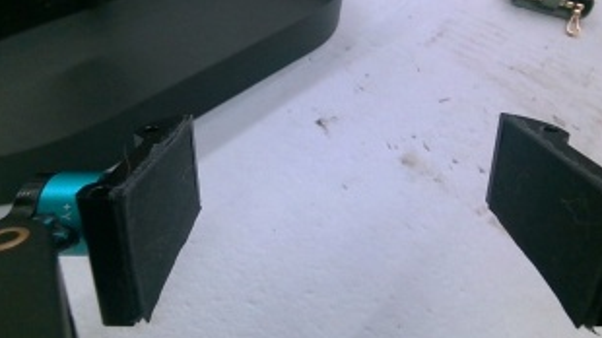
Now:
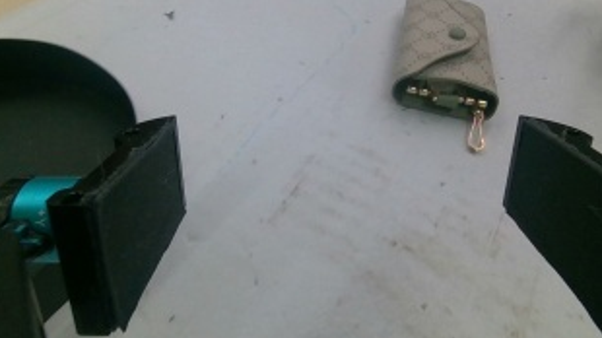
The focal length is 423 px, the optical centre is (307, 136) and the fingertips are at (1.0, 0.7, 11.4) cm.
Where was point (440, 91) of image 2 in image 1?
out of view
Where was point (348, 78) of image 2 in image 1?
out of view
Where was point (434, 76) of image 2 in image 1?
out of view
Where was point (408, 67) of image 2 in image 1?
out of view
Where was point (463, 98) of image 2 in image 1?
[564, 1]
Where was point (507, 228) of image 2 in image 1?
[596, 75]
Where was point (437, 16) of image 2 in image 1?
out of view
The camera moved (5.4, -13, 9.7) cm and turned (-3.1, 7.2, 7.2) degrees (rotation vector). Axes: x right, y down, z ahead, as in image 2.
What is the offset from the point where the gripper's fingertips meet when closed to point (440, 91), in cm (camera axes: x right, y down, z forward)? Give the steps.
Same point in image 1: out of view, so can't triangulate
Depth: about 25.5 cm
Right of the camera = (x - centre x) * depth / focal length = (440 - 307) * 25.5 / 423 = 8.0 cm
Down from the camera = (y - centre y) * depth / focal length = (91 - 136) * 25.5 / 423 = -2.7 cm
From the fingertips = (right, down, depth) - fingertips = (8.0, -2.7, 25.5) - (1.0, 0.7, 11.4) = (7.0, -3.4, 14.1) cm
Between the fingers? no
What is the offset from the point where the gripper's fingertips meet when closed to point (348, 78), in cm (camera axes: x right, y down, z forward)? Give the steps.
Same point in image 1: out of view, so can't triangulate
Depth: about 28.1 cm
Right of the camera = (x - centre x) * depth / focal length = (348 - 307) * 28.1 / 423 = 2.7 cm
Down from the camera = (y - centre y) * depth / focal length = (78 - 136) * 28.1 / 423 = -3.9 cm
From the fingertips = (right, down, depth) - fingertips = (2.7, -3.9, 28.1) - (1.0, 0.7, 11.4) = (1.7, -4.6, 16.7) cm
Between the fingers? no
